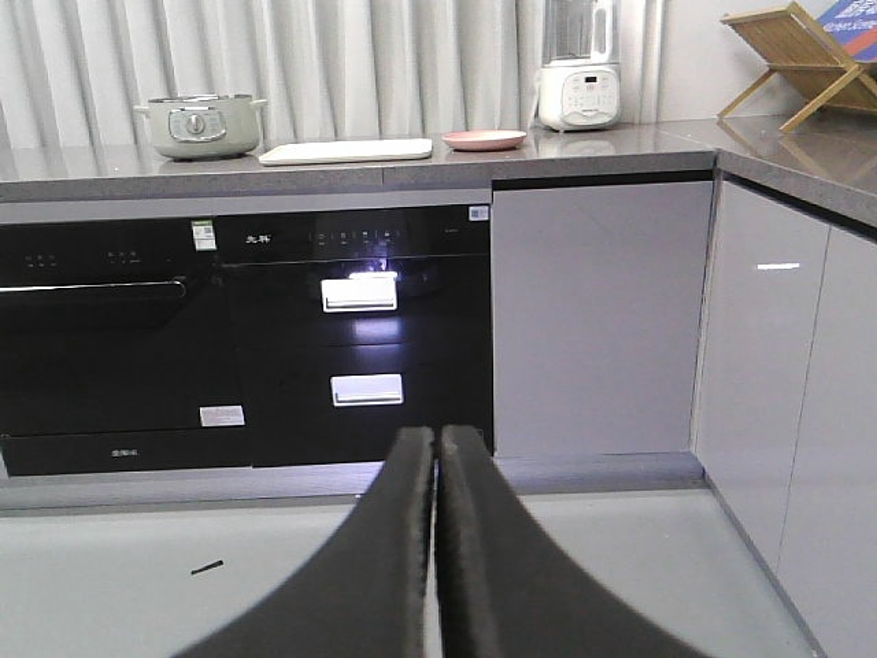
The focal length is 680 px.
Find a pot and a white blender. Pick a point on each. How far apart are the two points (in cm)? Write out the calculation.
Pot: pixel (193, 126), depth: about 152.7 cm
White blender: pixel (580, 76), depth: about 174.8 cm
Offset in the image plane: about 92.8 cm
Depth offset = 174.8 - 152.7 = 22.1 cm
Total distance = sqrt(offset in the image plane^2 + depth offset^2) = sqrt(92.8^2 + 22.1^2) = 95.4 cm
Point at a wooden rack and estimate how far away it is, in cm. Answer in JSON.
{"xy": [789, 40], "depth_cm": 159.2}
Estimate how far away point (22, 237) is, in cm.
145.8
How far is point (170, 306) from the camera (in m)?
1.517
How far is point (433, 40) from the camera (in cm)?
193.4
